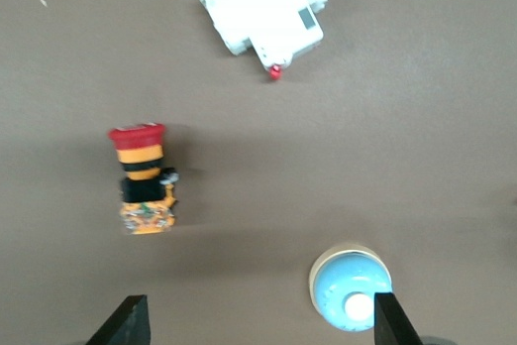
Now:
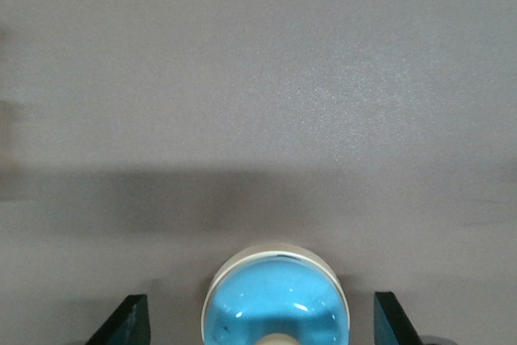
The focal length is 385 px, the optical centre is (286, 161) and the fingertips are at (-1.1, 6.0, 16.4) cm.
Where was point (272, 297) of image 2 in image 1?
[352, 274]
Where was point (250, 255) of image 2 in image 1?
[337, 252]
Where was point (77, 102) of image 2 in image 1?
[238, 169]
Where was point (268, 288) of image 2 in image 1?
[349, 270]
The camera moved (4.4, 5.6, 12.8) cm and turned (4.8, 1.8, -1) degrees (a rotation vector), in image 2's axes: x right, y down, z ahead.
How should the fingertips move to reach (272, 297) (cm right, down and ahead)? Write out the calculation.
Same point in image 1: (352, 274)
Lens distortion: small
With the camera's turn undone = (352, 274) rotated by (-4.8, -1.8, 1) degrees = (339, 310)
Shift in x = 339 − 272 = 67 px
Pixels from centre = 339 − 286 = 53 px
Depth = (focal length × move right − pixels from centre × move ahead) / shift = (385 × 4.4 − 53 × 12.8) / 67 = (1694 − 678.4) / 67 = 1015.6 / 67 = 15.2 cm
Right of the camera = (x − centre x) × depth / focal length = (272 − 286) × 15.2 / 385 = -0.6 cm
Down from the camera = (y − centre y) × depth / focal length = (297 − 161) × 15.2 / 385 = 5.4 cm
From the fingertips = (right, down, depth) − fingertips = (-0.6, 5.4, 15.2) − (-1.1, 6.0, 16.4) = (0.5, -0.6, -1.2) cm
Would the fingertips close on that exact spot? yes
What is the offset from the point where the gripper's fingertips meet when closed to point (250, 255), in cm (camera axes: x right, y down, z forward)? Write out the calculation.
Same point in image 1: (337, 252)
Lens distortion: small
With the camera's turn undone = (337, 252) rotated by (-4.8, -1.8, 1) degrees = (324, 287)
Shift in x = 324 − 250 = 74 px
Pixels from centre = 324 − 286 = 38 px
Depth = (focal length × move right − pixels from centre × move ahead) / shift = (385 × 4.4 − 38 × 12.8) / 74 = (1694 − 486.4) / 74 = 1207.6 / 74 = 16.3 cm
Right of the camera = (x − centre x) × depth / focal length = (250 − 286) × 16.3 / 385 = -1.5 cm
Down from the camera = (y − centre y) × depth / focal length = (255 − 161) × 16.3 / 385 = 4.0 cm
From the fingertips = (right, down, depth) − fingertips = (-1.5, 4.0, 16.3) − (-1.1, 6.0, 16.4) = (-0.4, -2.0, -0.1) cm
Would the fingertips close on that exact spot? no
